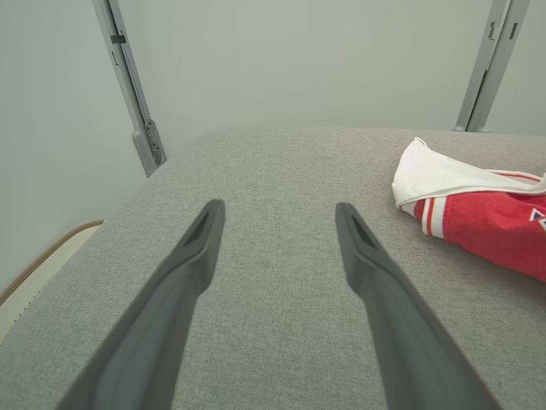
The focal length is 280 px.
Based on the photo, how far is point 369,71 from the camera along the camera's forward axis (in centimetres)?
73.9

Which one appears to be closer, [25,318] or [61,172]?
[25,318]

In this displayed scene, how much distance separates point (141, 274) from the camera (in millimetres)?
250

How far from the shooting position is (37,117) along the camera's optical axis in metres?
0.52

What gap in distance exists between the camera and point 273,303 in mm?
219

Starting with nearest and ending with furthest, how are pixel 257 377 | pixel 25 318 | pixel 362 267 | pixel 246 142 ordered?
1. pixel 362 267
2. pixel 257 377
3. pixel 25 318
4. pixel 246 142

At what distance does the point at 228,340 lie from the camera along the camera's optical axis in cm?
20.2

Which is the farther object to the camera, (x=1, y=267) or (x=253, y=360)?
(x=1, y=267)

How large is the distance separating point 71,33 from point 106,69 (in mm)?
117

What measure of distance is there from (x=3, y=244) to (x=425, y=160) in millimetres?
675

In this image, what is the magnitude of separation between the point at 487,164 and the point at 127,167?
0.83 m

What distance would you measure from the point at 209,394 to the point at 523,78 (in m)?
0.95

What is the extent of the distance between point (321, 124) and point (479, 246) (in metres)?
0.70

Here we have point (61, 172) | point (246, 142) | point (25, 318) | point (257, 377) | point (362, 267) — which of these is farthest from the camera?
point (61, 172)

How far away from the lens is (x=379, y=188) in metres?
0.31

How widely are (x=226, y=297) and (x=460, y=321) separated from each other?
17.4cm

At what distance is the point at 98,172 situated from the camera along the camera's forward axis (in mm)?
696

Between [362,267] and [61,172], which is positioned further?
[61,172]

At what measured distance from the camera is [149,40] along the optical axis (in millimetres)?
784

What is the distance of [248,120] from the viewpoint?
0.88m

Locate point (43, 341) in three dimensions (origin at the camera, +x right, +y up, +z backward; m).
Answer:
(-0.181, -0.108, -0.213)

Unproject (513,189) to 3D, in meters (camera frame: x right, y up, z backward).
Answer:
(0.182, 0.011, -0.205)

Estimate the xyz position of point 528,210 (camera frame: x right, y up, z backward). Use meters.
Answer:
(0.179, -0.004, -0.190)
